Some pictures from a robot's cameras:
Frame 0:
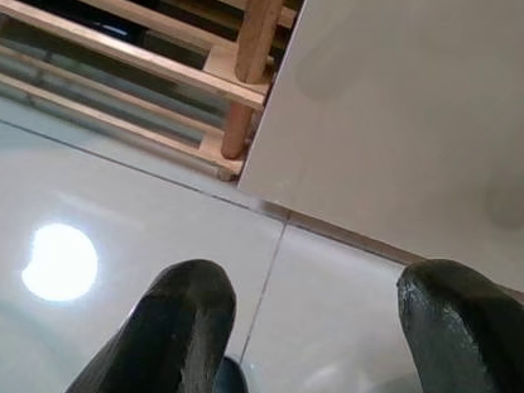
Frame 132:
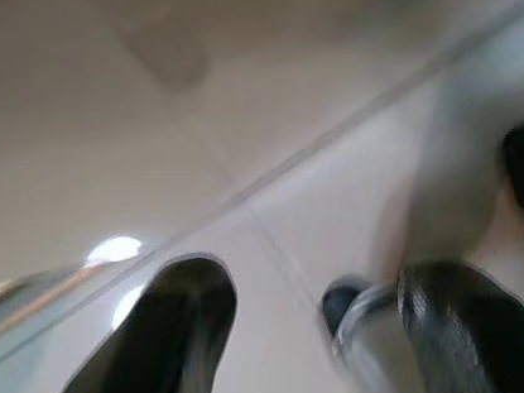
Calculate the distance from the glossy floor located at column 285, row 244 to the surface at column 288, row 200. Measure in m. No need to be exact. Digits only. 0.05
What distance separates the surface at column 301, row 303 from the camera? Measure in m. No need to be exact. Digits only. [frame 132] 0.64
